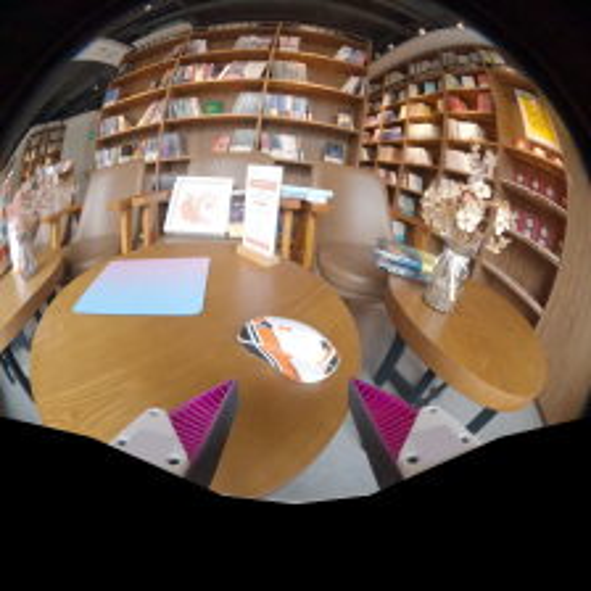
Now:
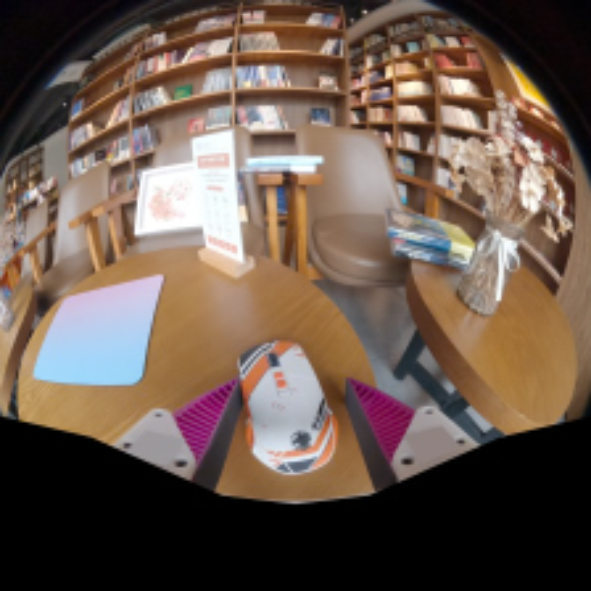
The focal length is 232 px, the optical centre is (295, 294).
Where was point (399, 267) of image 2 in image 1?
[382, 283]
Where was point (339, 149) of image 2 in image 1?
[346, 186]
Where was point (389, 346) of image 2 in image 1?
[371, 360]
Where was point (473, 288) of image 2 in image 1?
[433, 292]
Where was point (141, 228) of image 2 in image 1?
[170, 225]
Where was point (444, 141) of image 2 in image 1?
[444, 183]
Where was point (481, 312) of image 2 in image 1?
[438, 309]
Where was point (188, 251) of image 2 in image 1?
[226, 246]
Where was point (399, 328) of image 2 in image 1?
[382, 347]
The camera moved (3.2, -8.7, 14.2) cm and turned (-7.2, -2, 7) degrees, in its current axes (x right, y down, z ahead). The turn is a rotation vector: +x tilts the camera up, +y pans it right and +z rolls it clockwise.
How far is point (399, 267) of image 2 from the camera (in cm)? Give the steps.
Same point in image 1: (382, 283)
Lens distortion: too large to triangulate
Depth ≈ 58.4 cm
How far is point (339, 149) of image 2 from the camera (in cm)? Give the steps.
Same point in image 1: (346, 186)
Lens distortion: too large to triangulate
Depth ≈ 82.3 cm
